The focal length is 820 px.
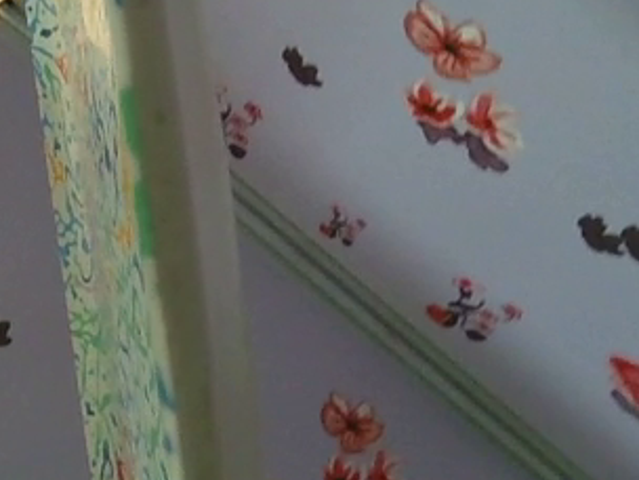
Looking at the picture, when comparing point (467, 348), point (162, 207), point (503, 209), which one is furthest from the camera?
point (467, 348)

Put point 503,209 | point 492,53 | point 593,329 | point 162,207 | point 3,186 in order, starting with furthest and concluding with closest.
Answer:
1. point 3,186
2. point 593,329
3. point 503,209
4. point 492,53
5. point 162,207

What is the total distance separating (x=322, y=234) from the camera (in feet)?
2.788

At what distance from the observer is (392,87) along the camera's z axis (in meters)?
0.628

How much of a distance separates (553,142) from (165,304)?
1.828ft

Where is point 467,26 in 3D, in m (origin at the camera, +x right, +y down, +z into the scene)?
(0.096, -0.140, 0.545)

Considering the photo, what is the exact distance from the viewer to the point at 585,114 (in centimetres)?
54.8

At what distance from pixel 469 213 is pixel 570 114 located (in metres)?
0.153

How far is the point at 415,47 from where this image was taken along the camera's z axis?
58.4cm

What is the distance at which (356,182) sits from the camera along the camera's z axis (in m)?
0.747

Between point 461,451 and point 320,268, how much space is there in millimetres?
249

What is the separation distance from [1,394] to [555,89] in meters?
0.546

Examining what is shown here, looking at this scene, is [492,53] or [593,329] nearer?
[492,53]

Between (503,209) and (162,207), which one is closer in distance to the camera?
(162,207)

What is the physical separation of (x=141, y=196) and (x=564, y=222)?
0.613 metres

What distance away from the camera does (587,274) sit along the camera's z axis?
668mm

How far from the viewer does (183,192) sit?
0.186 feet

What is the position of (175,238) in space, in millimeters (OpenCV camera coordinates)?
(-10, 0, 56)

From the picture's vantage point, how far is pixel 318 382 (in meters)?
0.863

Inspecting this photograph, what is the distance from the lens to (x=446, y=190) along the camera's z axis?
2.252 feet

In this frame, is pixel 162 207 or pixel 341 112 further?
pixel 341 112

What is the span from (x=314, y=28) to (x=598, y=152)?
0.731 ft

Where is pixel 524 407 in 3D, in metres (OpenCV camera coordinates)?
(0.210, 0.173, 0.886)
